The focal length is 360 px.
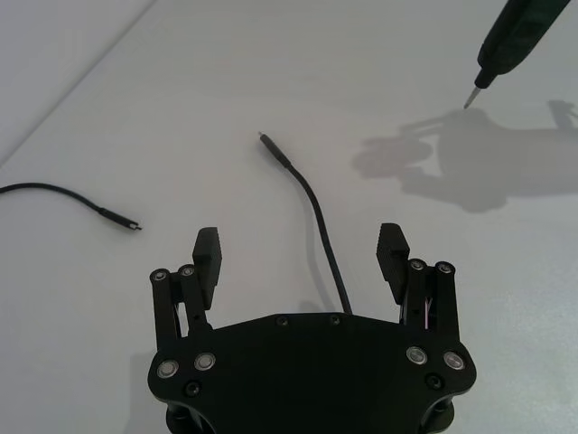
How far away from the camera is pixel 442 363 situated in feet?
0.327

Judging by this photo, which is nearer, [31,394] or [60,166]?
[31,394]

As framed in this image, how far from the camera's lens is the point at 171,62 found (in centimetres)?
38.2

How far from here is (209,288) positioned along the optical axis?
0.488ft

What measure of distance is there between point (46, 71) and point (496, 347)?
0.467 meters

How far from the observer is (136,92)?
1.181 feet

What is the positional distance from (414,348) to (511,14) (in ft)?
0.606

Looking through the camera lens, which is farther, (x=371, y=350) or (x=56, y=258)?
(x=56, y=258)

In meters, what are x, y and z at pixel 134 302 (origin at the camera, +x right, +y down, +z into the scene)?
(-0.106, 0.058, 0.243)

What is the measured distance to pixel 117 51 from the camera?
1.337 feet

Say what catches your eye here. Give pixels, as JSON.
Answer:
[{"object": "data cable", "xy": [318, 216]}]

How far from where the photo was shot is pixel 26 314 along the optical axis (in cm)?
25.3

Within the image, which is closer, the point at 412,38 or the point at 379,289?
the point at 379,289

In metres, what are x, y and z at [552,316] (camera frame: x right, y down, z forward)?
(0.154, 0.057, 0.205)

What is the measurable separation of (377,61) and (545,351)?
0.274m

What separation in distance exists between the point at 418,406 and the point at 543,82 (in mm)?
322

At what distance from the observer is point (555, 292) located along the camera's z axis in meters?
0.212

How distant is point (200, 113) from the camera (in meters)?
0.333
